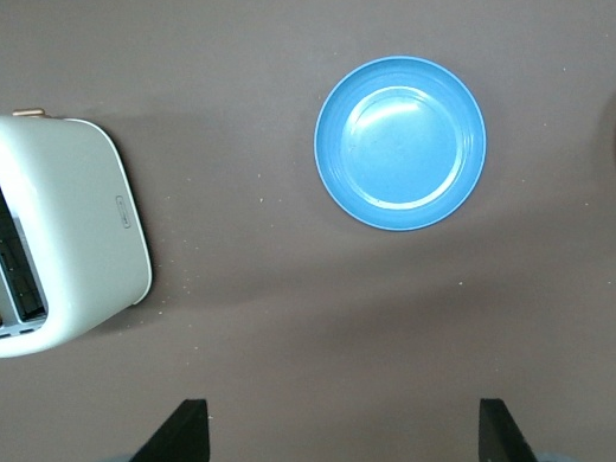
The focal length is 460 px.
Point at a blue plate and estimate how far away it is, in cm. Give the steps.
Pixel: (400, 134)
Endpoints: (400, 57), (400, 230)
Apparent span = 230 - 57 = 173 px
Actual span ~ 20.0 cm
Depth = focal length * actual span / apparent span = 460 * 20.0 / 173 = 53.2 cm
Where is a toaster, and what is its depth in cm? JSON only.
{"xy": [71, 265], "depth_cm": 42.4}
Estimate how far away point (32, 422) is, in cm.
61.3
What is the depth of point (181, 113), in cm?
54.5
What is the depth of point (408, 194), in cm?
55.7
